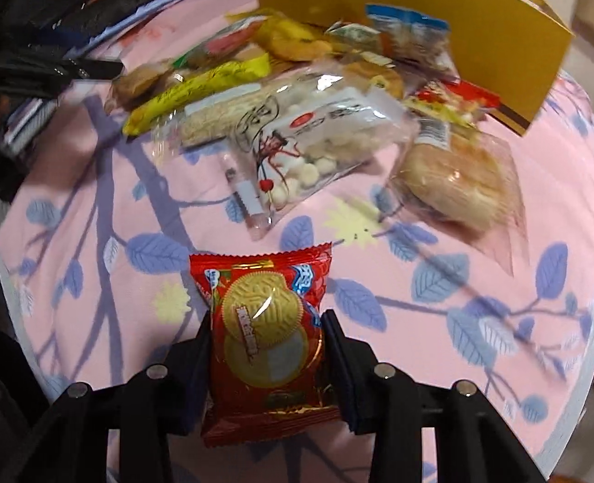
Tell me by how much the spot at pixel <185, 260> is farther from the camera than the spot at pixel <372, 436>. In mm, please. 45 mm
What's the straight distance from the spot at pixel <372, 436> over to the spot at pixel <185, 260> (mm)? 142 mm
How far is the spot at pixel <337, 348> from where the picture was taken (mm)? 90 mm
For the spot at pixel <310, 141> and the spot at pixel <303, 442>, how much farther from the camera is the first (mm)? 34 mm
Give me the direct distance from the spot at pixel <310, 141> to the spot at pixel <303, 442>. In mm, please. 155 mm
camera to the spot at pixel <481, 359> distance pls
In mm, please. 122 mm
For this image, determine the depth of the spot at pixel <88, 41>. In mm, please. 254 mm
